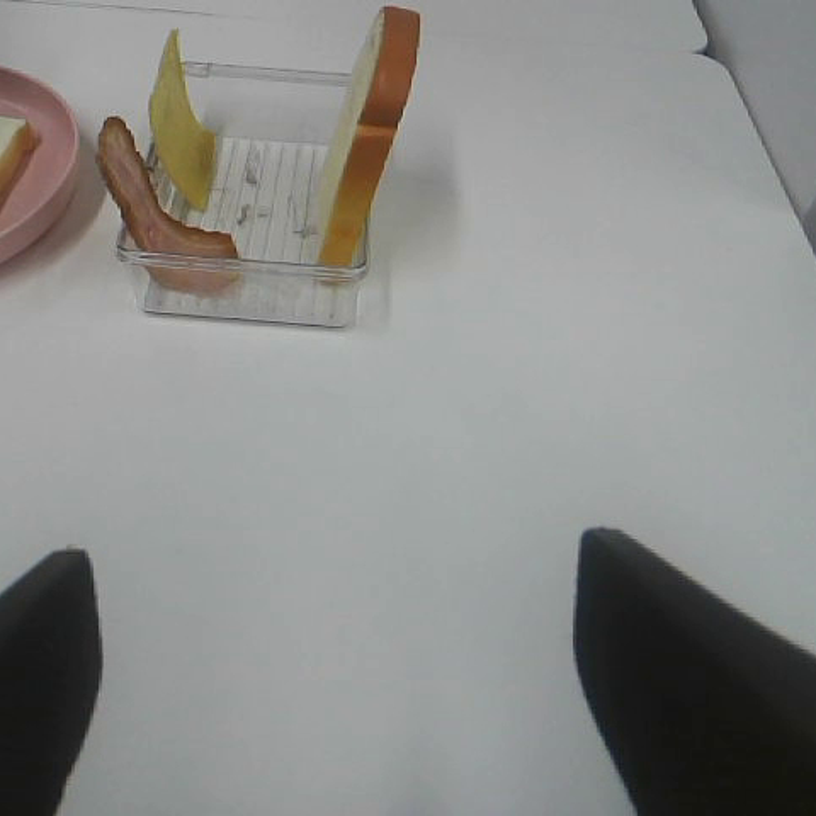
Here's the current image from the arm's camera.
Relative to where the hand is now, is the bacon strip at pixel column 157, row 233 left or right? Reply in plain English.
Left, as far as I can tell.
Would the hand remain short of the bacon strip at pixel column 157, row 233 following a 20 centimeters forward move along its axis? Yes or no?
yes
